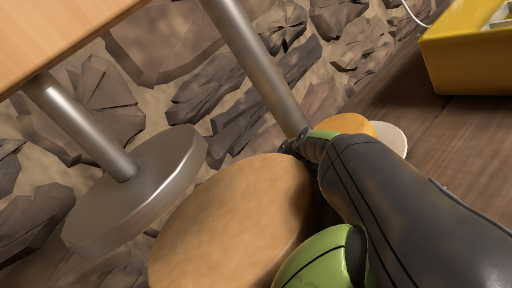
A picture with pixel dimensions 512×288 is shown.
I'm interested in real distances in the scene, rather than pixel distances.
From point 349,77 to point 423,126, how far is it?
0.227 m

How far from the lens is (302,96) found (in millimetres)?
608

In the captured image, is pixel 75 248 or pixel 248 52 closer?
pixel 75 248

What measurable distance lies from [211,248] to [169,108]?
0.357m

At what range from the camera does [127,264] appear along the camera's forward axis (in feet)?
1.581

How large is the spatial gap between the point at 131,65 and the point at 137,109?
61 mm

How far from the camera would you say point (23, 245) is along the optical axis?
0.396m

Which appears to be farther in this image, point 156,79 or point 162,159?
point 156,79

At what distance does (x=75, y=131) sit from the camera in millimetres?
170

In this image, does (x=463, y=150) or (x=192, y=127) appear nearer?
(x=192, y=127)

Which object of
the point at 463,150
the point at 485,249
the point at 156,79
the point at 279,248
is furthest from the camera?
the point at 156,79

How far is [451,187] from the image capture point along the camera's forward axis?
1.213 feet

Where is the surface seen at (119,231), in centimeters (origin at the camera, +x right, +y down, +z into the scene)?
(-6.5, 4.2, 15.2)

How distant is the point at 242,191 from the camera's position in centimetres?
18.3

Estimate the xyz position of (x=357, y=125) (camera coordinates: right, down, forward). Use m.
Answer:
(0.144, -0.026, 0.452)

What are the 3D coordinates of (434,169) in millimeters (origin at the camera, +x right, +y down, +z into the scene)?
(226, 32, 402)

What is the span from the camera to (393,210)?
8.7 centimetres

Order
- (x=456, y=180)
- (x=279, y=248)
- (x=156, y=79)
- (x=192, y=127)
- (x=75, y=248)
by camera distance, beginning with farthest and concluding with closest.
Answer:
(x=156, y=79)
(x=456, y=180)
(x=192, y=127)
(x=75, y=248)
(x=279, y=248)

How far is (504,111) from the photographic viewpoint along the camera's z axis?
1.353 ft

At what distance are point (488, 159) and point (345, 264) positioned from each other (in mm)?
374

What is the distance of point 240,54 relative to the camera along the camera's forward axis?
0.216 meters

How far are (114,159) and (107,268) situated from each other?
0.351 meters

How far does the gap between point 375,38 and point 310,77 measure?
0.179 m
